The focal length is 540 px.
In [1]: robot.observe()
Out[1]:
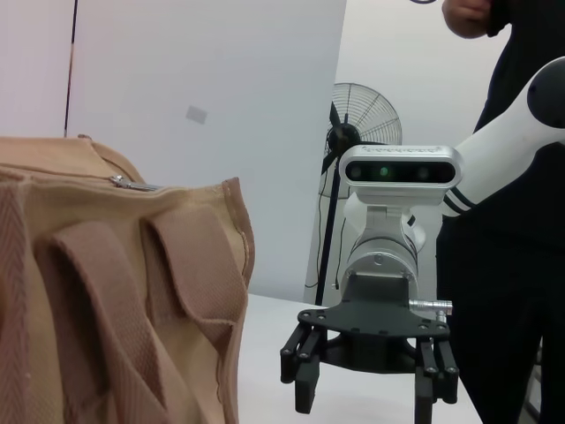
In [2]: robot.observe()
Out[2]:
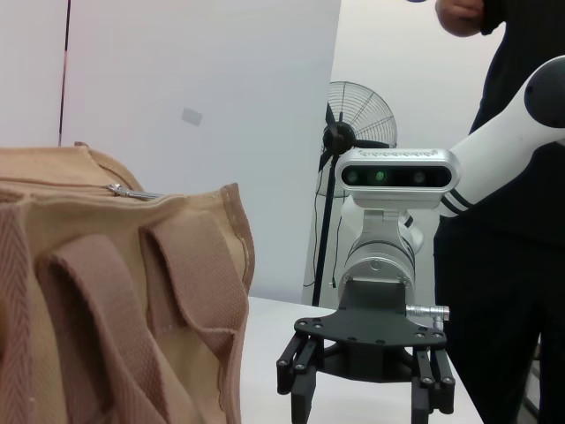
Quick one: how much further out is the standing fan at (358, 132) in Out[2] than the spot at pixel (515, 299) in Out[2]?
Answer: roughly 1.70 m
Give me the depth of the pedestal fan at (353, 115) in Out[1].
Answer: roughly 2.59 m
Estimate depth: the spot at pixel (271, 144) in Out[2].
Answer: roughly 0.84 m
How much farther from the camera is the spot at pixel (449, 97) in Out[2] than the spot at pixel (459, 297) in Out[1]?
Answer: 1.54 m
